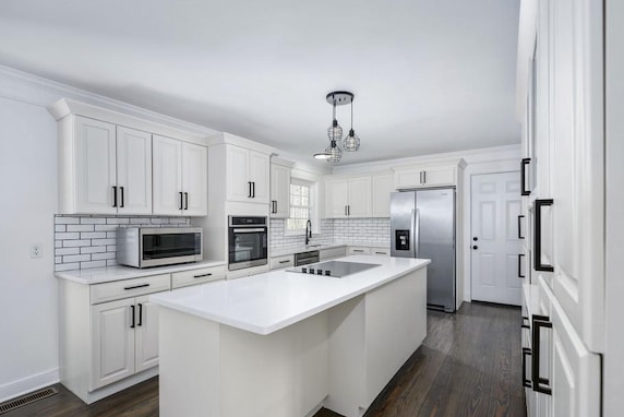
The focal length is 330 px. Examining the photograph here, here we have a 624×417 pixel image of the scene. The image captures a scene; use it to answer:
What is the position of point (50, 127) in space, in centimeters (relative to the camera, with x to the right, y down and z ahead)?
(-220, -68, 277)

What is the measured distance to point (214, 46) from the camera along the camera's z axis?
2.20m

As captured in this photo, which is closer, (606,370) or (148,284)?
(606,370)

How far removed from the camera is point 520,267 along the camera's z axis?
2606 millimetres

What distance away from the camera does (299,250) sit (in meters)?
4.91

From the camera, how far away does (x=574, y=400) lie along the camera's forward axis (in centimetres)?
56

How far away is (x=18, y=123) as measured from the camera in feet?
8.54

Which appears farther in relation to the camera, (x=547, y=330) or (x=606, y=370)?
(x=547, y=330)

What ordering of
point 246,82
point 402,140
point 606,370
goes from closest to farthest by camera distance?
point 606,370 → point 246,82 → point 402,140

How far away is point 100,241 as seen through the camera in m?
3.05

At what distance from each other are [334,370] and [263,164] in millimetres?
2606

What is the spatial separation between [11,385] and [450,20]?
3973 mm

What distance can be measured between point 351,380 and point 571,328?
6.12 feet

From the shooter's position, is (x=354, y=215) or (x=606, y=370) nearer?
(x=606, y=370)

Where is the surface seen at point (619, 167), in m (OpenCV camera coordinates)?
(0.42, -0.06, 0.46)

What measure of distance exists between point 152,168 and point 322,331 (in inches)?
87.4

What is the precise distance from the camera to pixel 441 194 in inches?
193

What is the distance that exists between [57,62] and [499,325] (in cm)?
518

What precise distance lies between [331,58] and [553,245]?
193 cm

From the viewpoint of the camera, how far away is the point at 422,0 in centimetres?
177

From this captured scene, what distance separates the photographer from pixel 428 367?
3.00 metres

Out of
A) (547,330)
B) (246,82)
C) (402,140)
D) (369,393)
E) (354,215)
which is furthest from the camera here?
(354,215)

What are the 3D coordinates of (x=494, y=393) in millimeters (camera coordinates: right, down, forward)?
(1413, 1434, 2550)
